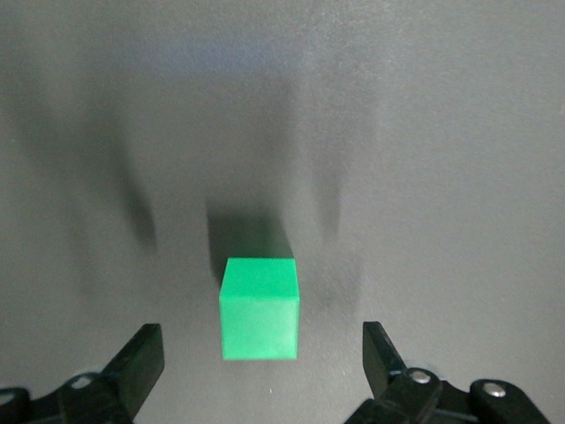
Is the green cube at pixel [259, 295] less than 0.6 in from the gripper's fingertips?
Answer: no
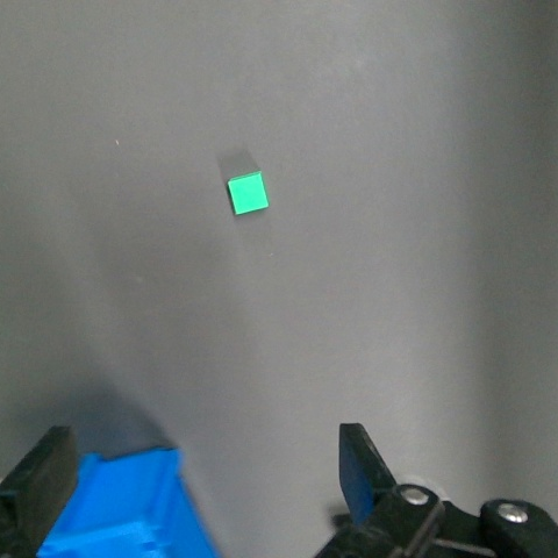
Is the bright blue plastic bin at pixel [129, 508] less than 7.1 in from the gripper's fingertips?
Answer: no
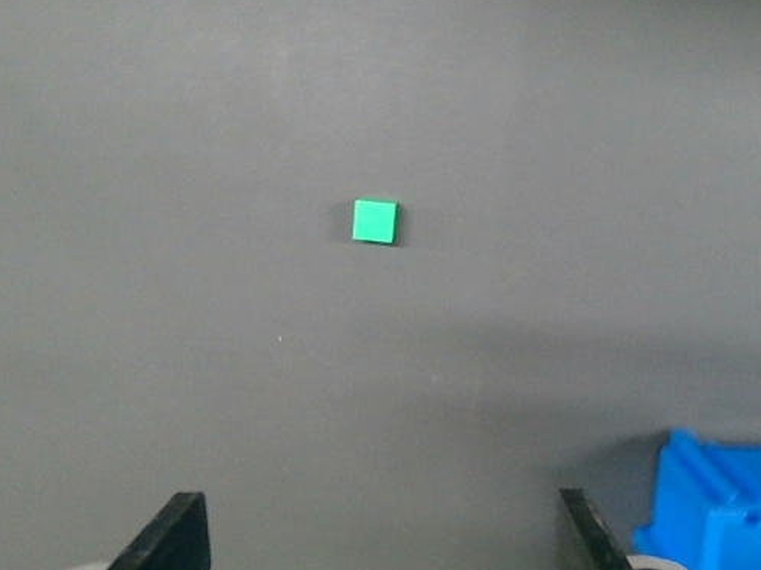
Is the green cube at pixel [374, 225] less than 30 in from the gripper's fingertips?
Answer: yes
